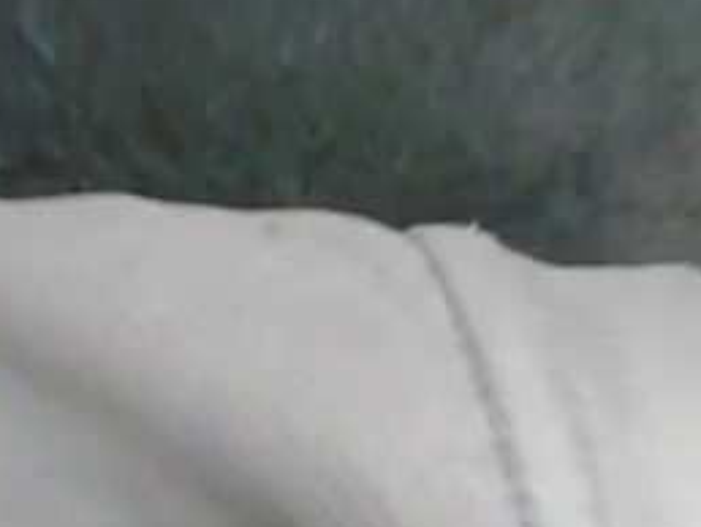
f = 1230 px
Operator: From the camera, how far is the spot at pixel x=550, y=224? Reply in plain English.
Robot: The depth of the spot at pixel x=550, y=224 is 5.2in.
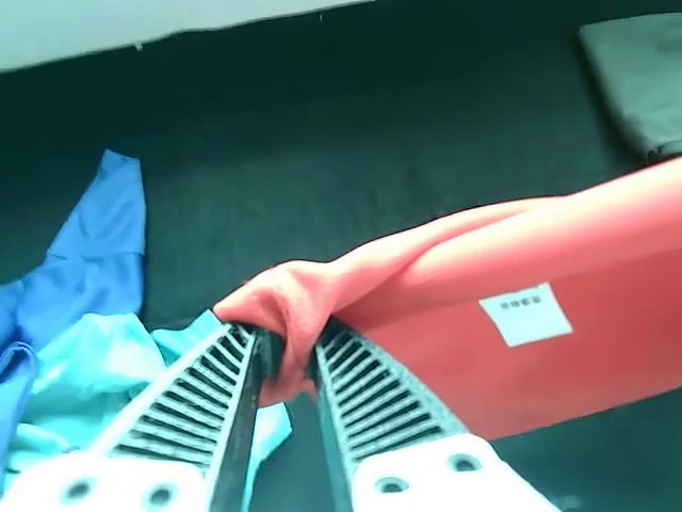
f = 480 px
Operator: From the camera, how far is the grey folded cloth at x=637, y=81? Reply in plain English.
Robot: The depth of the grey folded cloth at x=637, y=81 is 17.2in.
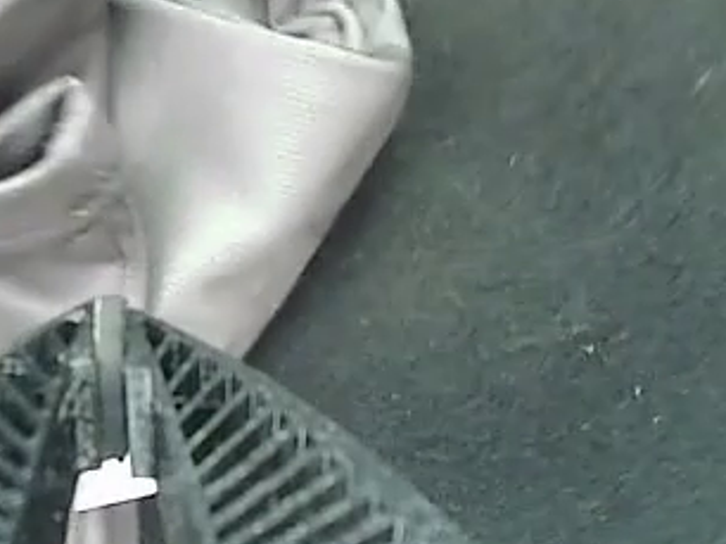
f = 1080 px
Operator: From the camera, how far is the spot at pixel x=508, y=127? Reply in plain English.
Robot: The depth of the spot at pixel x=508, y=127 is 8.2in.
